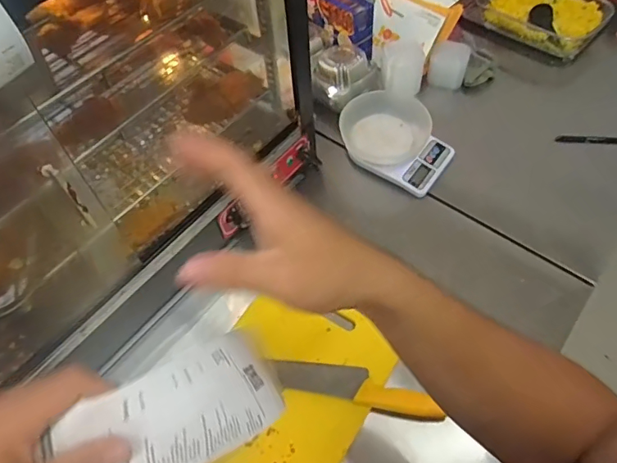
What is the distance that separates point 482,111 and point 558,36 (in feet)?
1.117

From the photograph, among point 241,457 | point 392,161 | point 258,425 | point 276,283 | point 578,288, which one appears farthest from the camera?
point 392,161

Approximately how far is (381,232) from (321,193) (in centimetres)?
14.7

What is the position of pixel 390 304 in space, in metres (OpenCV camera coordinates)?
(0.055, 0.048, 0.325)

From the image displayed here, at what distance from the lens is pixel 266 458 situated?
68.1cm

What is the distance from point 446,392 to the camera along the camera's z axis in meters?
0.367

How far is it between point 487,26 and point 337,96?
463mm

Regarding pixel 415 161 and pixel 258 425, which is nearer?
pixel 258 425

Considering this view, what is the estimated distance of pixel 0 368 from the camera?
645 millimetres

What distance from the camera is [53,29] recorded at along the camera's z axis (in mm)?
545

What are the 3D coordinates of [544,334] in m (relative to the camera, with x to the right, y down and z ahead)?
(0.411, 0.178, 0.852)

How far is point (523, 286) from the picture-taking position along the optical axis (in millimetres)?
856

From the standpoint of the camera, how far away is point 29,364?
648mm

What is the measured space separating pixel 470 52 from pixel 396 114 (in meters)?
0.211

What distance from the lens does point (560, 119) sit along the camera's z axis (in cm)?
119.8

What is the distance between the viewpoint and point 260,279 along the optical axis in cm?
31.1

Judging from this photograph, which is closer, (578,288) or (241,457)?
(241,457)

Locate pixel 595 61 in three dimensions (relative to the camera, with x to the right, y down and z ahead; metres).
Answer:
(0.663, -0.393, 1.093)

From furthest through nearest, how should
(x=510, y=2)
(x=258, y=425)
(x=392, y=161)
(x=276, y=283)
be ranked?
1. (x=510, y=2)
2. (x=392, y=161)
3. (x=258, y=425)
4. (x=276, y=283)

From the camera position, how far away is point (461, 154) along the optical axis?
150.1 cm

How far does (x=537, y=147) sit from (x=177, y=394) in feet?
4.106

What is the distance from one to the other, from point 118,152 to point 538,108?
3.333ft

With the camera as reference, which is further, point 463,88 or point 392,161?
point 463,88
